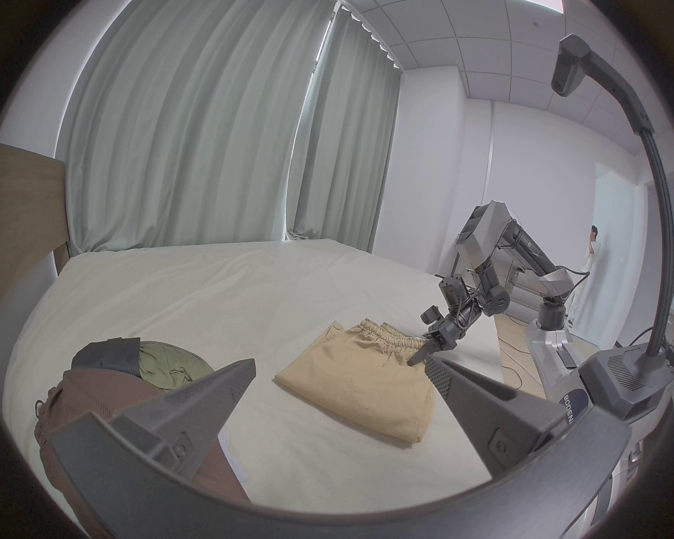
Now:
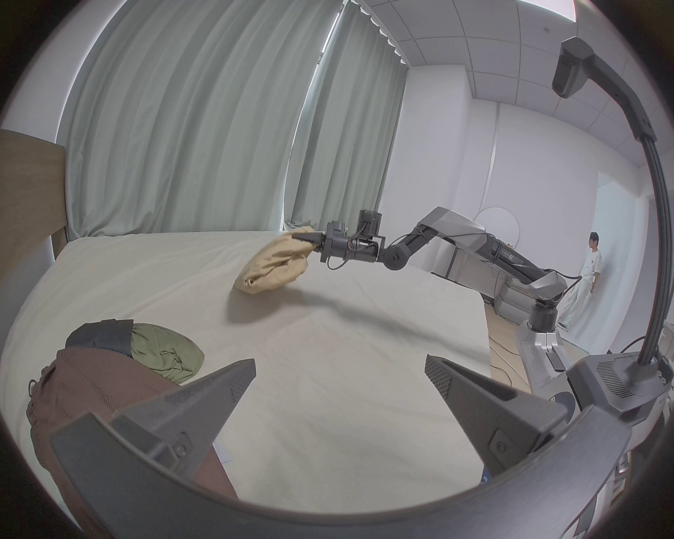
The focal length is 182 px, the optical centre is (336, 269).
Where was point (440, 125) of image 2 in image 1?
[436, 127]
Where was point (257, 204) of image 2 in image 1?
[259, 215]
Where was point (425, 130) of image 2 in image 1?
[422, 133]
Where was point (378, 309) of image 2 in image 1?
[387, 316]
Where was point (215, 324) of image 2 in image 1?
[224, 339]
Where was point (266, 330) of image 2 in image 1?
[276, 343]
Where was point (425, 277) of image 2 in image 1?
[429, 280]
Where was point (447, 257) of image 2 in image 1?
[451, 258]
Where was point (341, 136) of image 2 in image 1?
[339, 143]
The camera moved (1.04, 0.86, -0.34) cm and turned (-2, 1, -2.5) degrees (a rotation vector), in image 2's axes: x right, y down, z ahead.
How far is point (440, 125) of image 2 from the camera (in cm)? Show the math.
In image 1: (436, 127)
Lens distortion: too large to triangulate
Estimated depth ~ 164.7 cm
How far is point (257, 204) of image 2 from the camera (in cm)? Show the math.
In image 1: (259, 215)
Lens distortion: too large to triangulate
Estimated depth ~ 120.8 cm
